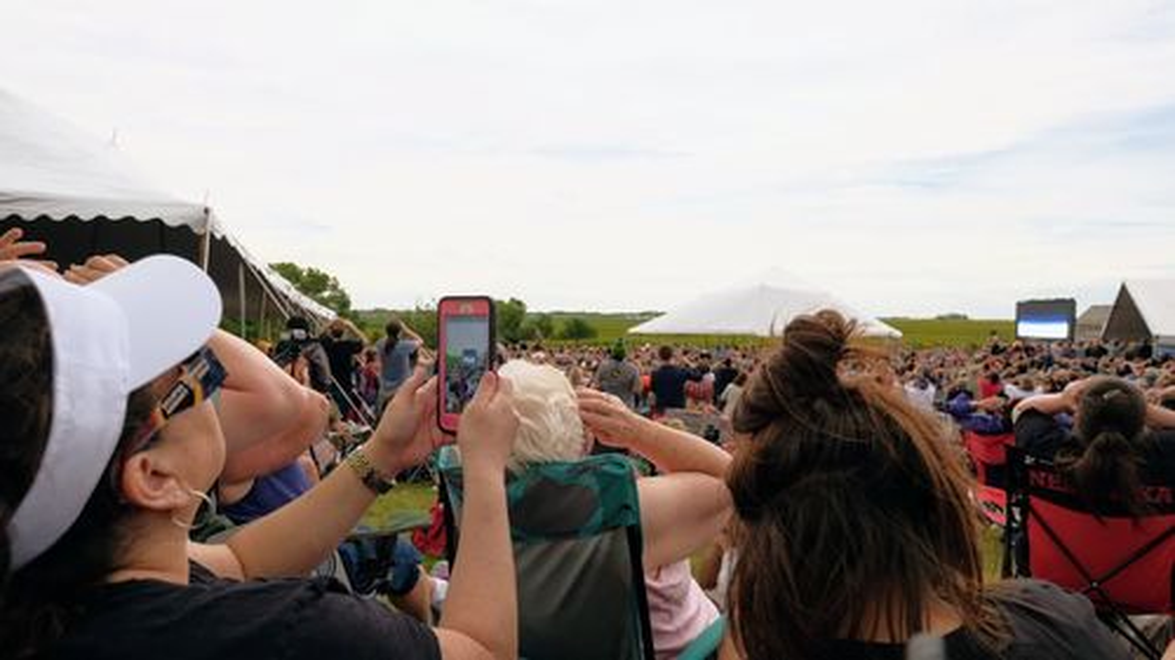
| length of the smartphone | 0.5 ft. |
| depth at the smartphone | 4.6 ft. |
